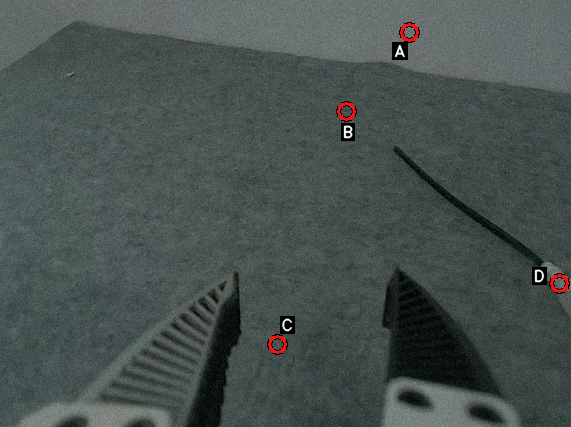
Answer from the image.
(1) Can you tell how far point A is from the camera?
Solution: About 375mm.
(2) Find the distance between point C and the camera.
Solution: Its depth is about 208mm.
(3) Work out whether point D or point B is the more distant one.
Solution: That would be point B.
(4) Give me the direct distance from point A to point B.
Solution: I get 105mm.
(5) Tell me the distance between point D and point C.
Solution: I get 156mm.
